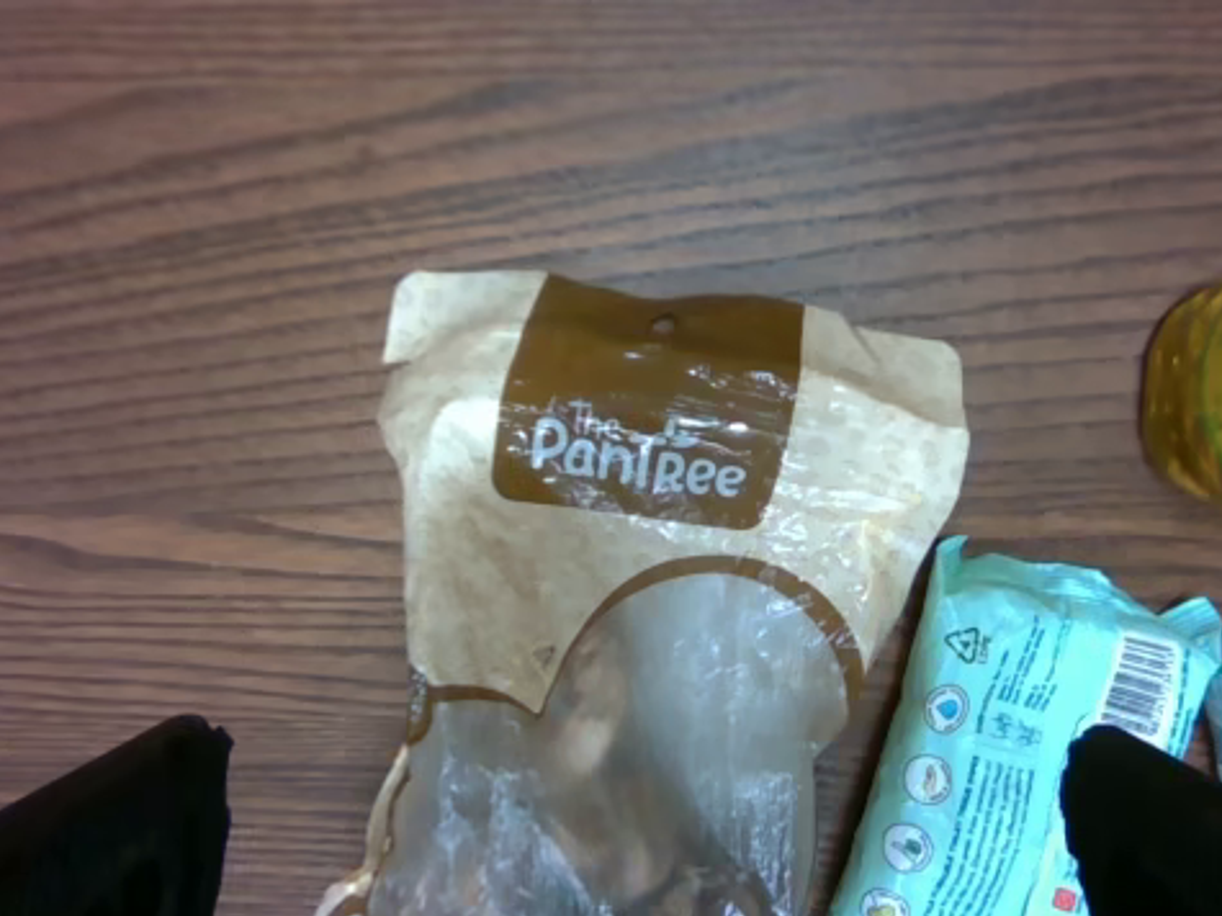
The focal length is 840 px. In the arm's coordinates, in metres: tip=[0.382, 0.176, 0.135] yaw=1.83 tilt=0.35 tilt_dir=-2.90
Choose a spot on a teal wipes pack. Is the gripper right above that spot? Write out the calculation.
Teal wipes pack: at (1048, 657)
Where the gripper would land: (665, 561)
Gap right in the image ≈ 0.100 m
Gap up in the image ≈ -0.024 m
Image right, in the arm's axes = (cos(yaw), sin(yaw)) = (cos(1.83), sin(1.83)) = (-0.256, 0.967)
Image up, in the arm's axes = (-sin(yaw), cos(yaw)) = (-0.967, -0.256)
Move = gap right × image right + gap up × image up = 0.100 × (-0.256, 0.967) + (-0.024) × (-0.967, -0.256) = (-0.002, 0.103) m
New position = tip + move = (0.382, 0.176) + (-0.002, 0.103) = (0.380, 0.279) m
Distance to move = √((-0.002)² + 0.103²) = 0.103 m
Lined up (within 0.02 m)? 0.103 ≥ 0.02, so no
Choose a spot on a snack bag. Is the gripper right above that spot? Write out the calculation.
Snack bag: at (683, 459)
Where the gripper would land: (665, 561)
Gap right in the image ≈ 0.004 m
Gap up in the image ≈ 0.027 m
Image right, in the arm's axes = (cos(yaw), sin(yaw)) = (cos(1.83), sin(1.83)) = (-0.256, 0.967)
Image up, in the arm's axes = (-sin(yaw), cos(yaw)) = (-0.967, -0.256)
Move = gap right × image right + gap up × image up = 0.004 × (-0.256, 0.967) + 0.027 × (-0.967, -0.256) = (-0.027, -0.003) m
New position = tip + move = (0.382, 0.176) + (-0.027, -0.003) = (0.355, 0.173) m
Distance to move = √((-0.027)² + (-0.003)²) = 0.027 m
Lined up (within 0.02 m)? 0.027 ≥ 0.02, so no
